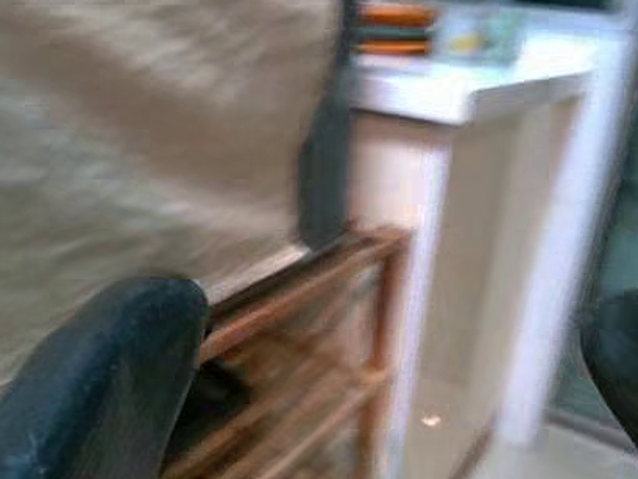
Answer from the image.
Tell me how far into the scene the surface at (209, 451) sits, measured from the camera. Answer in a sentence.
I'd say 551 mm.
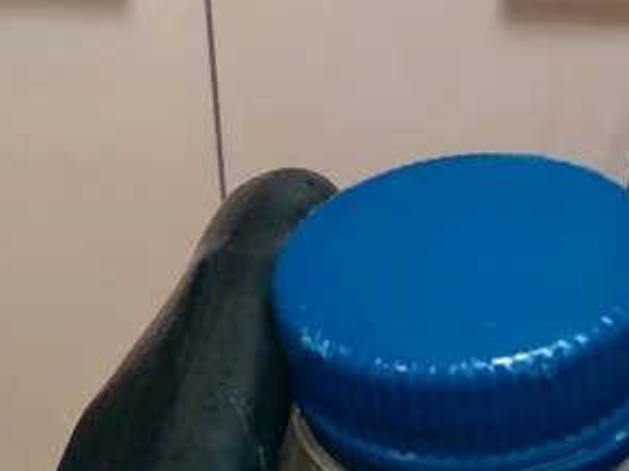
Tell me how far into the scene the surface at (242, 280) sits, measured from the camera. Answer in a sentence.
I'd say 74 mm.
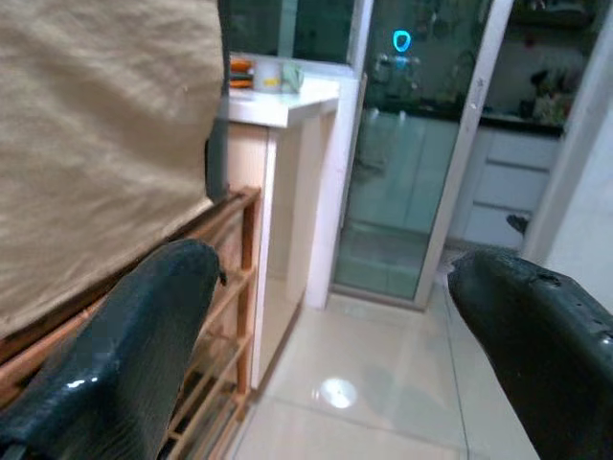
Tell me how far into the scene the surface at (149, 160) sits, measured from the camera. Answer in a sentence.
I'd say 422 mm.
